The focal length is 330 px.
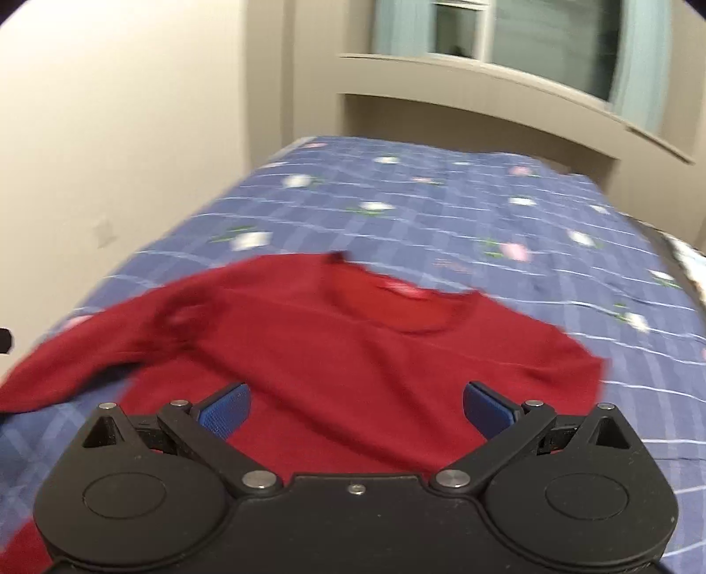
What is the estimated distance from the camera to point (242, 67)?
1296mm

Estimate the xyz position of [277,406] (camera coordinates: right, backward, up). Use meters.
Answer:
(-0.063, -0.246, -0.080)

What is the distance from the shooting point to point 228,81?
1265mm

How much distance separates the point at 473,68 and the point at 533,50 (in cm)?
87.0

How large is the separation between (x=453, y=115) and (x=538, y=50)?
0.944m

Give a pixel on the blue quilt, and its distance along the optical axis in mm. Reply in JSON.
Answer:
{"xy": [441, 212], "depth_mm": 570}

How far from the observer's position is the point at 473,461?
61 mm

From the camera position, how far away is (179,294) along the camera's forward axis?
1.029 ft

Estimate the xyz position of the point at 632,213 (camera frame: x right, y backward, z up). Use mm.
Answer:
(1351, -1160, 444)

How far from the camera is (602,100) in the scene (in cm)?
135.0

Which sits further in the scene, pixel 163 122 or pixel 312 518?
pixel 163 122

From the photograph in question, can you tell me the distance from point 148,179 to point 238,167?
630mm

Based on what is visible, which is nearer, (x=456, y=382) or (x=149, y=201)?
(x=456, y=382)

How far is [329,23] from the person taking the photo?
3.537 feet

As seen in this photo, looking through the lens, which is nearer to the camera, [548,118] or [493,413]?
[493,413]

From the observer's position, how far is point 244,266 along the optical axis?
14.81 inches

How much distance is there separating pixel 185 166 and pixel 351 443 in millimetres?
1451

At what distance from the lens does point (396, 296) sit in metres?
0.368
